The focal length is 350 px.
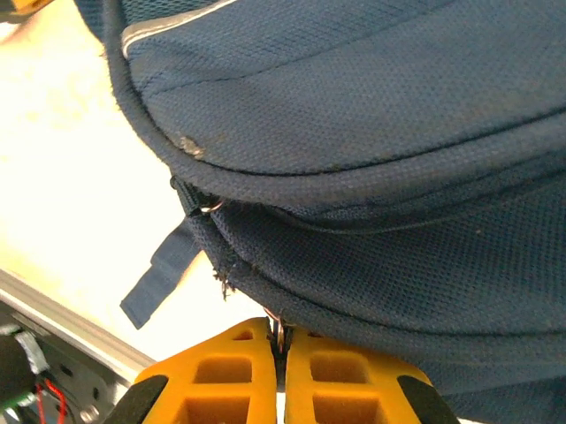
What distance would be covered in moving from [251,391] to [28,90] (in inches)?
12.49

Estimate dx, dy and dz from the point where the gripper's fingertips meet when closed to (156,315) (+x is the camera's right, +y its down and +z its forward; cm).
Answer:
(-9.1, 4.3, 15.9)

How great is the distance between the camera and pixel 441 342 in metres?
0.064

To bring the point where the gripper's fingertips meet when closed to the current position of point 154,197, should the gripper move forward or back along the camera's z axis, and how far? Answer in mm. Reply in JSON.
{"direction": "forward", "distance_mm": 145}

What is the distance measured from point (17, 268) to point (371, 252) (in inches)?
14.01

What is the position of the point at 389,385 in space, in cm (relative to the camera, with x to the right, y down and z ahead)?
(1.9, 3.1, 6.0)

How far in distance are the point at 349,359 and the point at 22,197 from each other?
330 millimetres

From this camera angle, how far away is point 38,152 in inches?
11.04

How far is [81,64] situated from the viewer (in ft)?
0.814

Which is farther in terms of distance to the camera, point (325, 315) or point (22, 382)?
point (22, 382)

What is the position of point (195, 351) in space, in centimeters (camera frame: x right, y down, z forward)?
(-1.8, 3.0, 7.3)

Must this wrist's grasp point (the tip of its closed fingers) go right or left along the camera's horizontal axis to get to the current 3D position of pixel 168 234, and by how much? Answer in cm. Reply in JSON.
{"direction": "left", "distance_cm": 7.6}

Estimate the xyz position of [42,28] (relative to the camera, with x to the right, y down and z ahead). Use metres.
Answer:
(-0.178, -0.136, 0.258)

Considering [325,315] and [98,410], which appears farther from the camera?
[98,410]

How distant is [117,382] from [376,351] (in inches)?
11.09

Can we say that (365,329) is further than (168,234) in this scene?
No

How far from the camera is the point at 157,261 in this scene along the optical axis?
24.1 centimetres

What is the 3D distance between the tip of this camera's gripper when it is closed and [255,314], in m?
0.130

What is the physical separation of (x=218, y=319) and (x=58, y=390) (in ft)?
0.619

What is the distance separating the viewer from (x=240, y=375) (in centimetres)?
7.2

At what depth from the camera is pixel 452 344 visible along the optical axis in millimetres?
64

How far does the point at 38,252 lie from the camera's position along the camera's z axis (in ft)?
0.979

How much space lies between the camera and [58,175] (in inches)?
10.81

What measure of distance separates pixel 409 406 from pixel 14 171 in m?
0.353

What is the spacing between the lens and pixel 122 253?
258 mm
